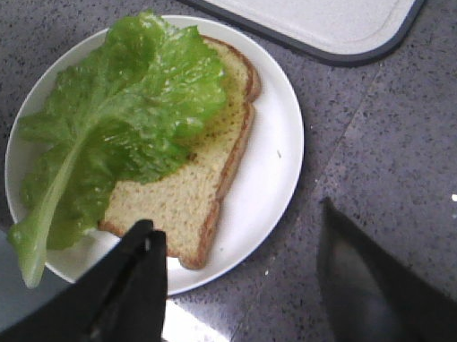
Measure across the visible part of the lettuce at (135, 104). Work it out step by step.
Real size ≈ 13.9 cm
Edge pixels: (25, 203), (204, 44)
Apparent size = √((204 - 25)² + (203 - 44)²) = 239 px
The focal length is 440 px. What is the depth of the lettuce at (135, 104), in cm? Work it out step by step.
Distance = focal length × real size / apparent size = 440 × 13.9 / 239 = 25.6 cm
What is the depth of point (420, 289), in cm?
7.6
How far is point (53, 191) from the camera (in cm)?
23.6
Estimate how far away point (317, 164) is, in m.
0.27
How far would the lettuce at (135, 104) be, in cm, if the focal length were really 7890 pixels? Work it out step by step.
Distance = focal length × real size / apparent size = 7890 × 13.9 / 239 = 458.9 cm
